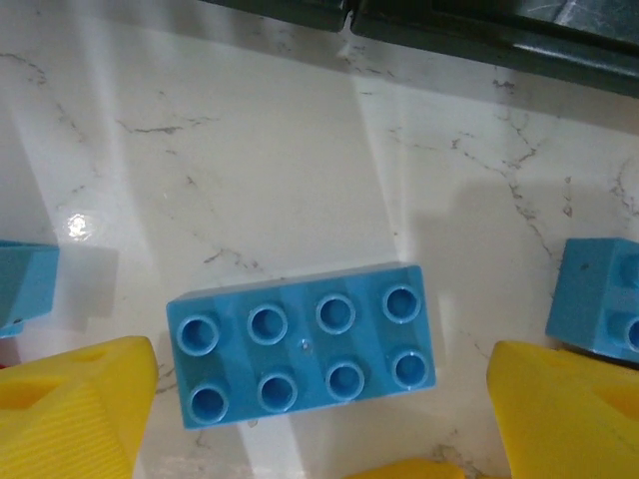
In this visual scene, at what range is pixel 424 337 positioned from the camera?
101 mm

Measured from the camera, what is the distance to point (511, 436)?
3.31 inches

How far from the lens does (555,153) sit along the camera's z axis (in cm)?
12.2

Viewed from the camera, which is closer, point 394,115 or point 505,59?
point 505,59

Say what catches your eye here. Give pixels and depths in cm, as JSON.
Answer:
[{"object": "blue eight-stud lego", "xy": [299, 344], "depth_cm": 9.8}]

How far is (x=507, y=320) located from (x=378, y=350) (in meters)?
0.048

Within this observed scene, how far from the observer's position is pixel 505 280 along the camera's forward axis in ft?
0.395

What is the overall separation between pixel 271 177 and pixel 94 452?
77 mm

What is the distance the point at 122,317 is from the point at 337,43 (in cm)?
10.2

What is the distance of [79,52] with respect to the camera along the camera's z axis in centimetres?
10.9

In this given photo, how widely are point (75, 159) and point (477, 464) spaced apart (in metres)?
0.150

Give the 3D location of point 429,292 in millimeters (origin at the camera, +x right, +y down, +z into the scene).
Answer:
(34, 17, 118)

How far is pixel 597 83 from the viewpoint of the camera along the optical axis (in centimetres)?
9.7

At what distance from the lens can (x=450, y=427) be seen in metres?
0.119

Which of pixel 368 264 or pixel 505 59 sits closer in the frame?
pixel 505 59

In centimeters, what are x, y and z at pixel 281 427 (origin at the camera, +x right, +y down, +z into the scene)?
(-1.1, 5.6, 11.4)

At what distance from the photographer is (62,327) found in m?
0.109

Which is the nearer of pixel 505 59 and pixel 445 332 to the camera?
pixel 505 59
